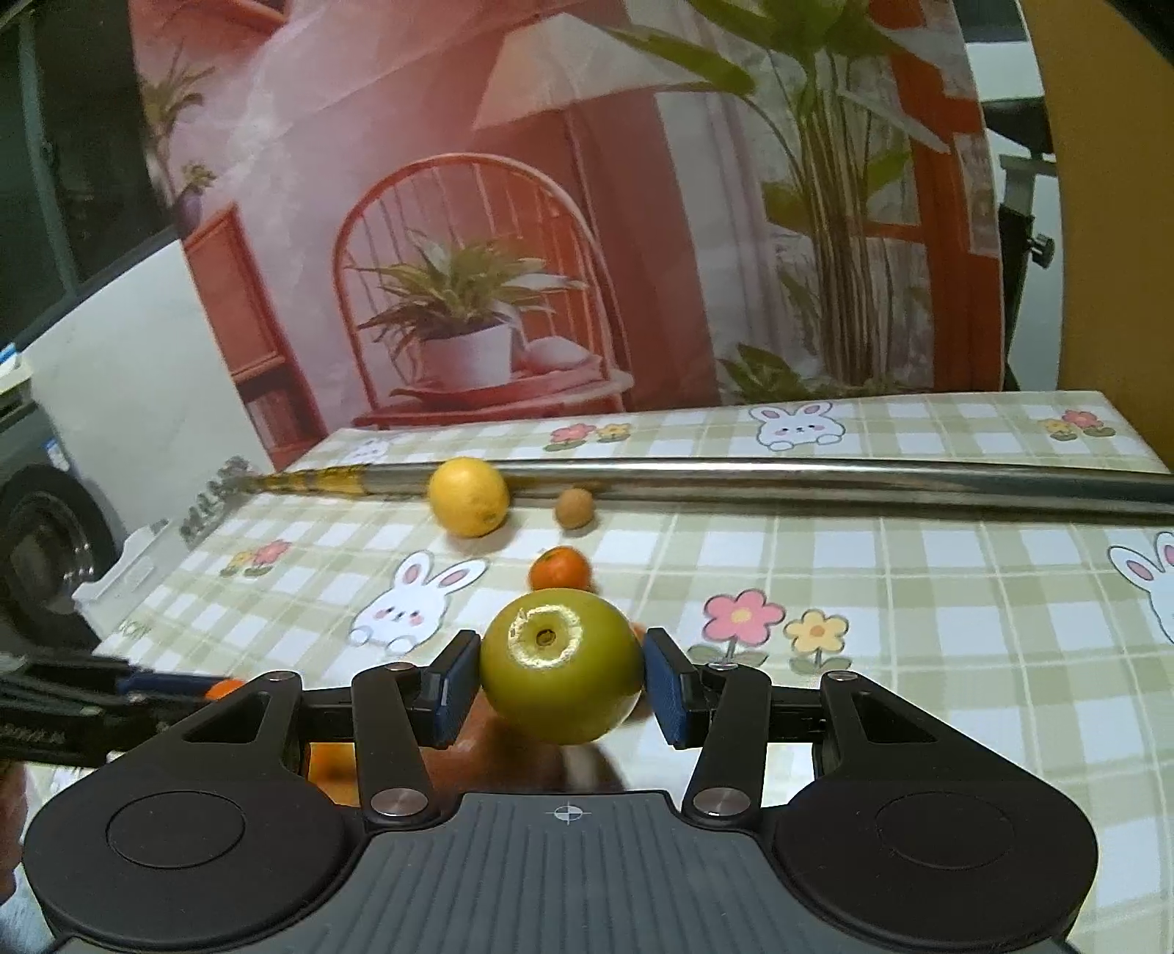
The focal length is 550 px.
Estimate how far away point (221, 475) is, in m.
0.67
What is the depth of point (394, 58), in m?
0.50
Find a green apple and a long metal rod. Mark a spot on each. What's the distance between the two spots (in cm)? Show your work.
Green apple: pixel (560, 654), depth ~ 12.9 cm
Long metal rod: pixel (927, 485), depth ~ 26.6 cm
Difference in the image plane ~ 21.5 cm
Depth difference = 26.6 - 12.9 = 13.7 cm
Total distance = sqrt(difference in the image plane**2 + depth difference**2) = sqrt(21.5**2 + 13.7**2) = 25.5 cm
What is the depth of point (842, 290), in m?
0.54
